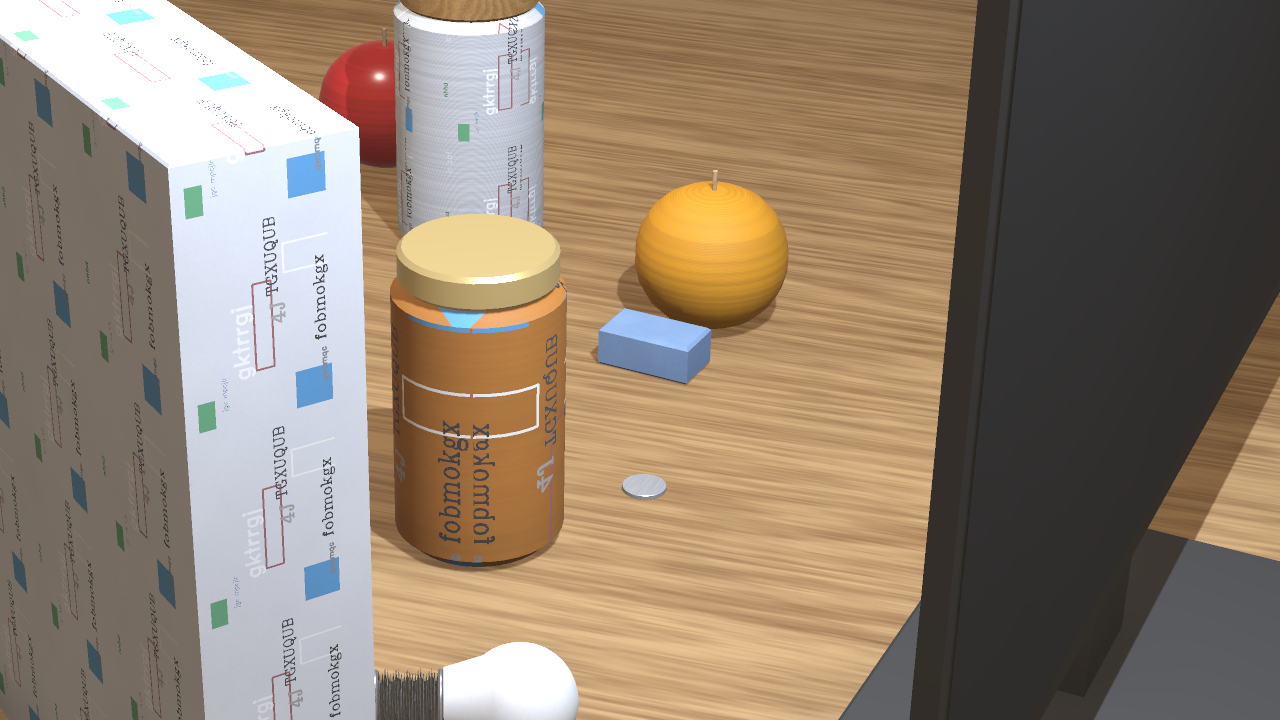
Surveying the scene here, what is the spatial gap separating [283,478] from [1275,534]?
0.52m

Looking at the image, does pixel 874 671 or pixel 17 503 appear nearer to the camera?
pixel 17 503

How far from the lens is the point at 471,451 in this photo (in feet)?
3.20

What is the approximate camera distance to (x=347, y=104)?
4.432 ft

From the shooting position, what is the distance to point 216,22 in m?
1.61

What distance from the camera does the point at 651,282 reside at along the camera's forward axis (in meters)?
1.19

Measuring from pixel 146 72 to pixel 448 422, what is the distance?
301 millimetres

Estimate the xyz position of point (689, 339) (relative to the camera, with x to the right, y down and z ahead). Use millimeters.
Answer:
(24, -10, 1159)

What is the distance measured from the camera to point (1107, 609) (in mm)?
922

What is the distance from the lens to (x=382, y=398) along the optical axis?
1.14 m

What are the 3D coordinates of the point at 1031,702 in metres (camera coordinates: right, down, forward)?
(0.126, 0.110, 0.772)

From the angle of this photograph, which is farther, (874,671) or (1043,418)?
(874,671)

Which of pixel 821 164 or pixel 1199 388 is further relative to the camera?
pixel 821 164

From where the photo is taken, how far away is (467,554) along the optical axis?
998mm

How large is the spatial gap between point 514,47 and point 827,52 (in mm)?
404

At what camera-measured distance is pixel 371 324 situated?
120.9cm

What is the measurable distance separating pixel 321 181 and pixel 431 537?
356mm
